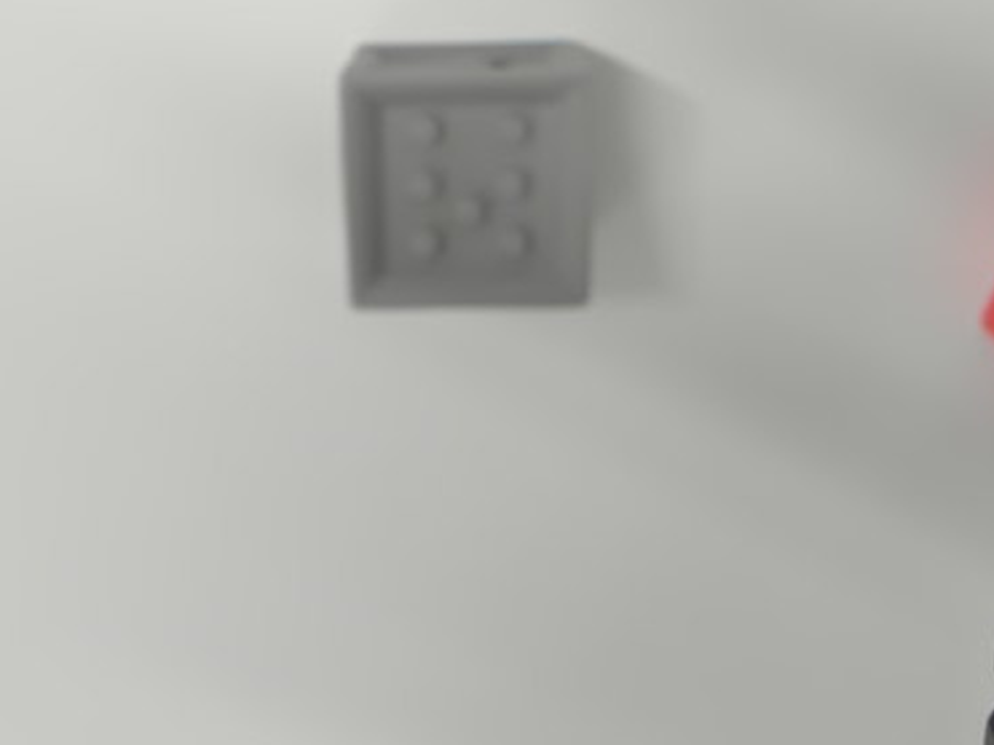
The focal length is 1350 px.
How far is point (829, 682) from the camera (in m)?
0.393
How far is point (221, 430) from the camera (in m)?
0.371
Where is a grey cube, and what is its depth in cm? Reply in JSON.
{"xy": [467, 135], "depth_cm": 29.7}
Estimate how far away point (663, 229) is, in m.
0.355
